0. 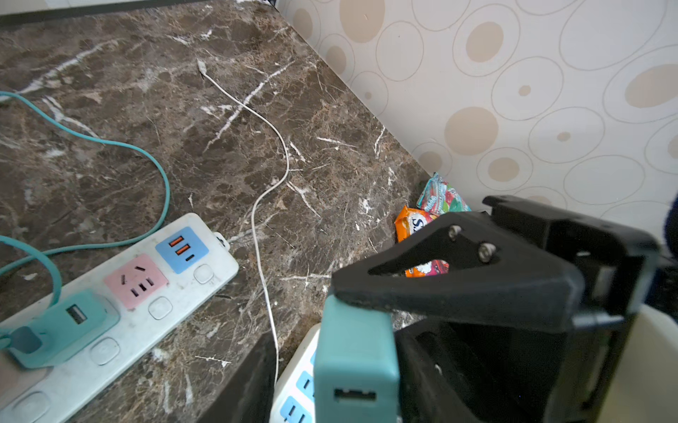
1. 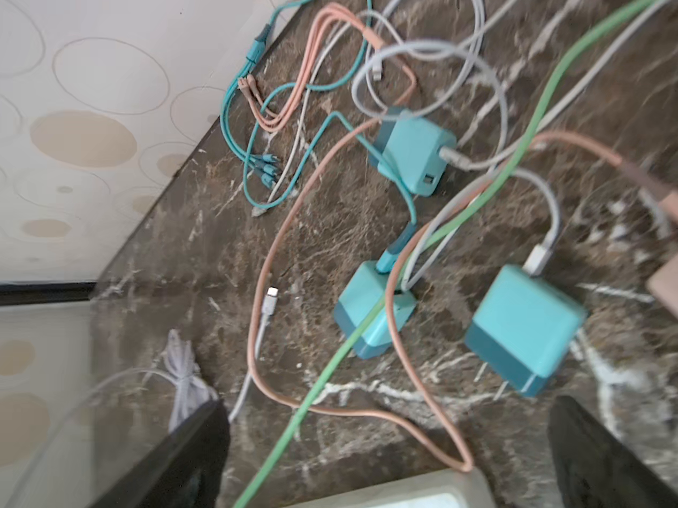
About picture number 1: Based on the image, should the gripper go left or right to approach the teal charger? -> right
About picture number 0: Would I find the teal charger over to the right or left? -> left
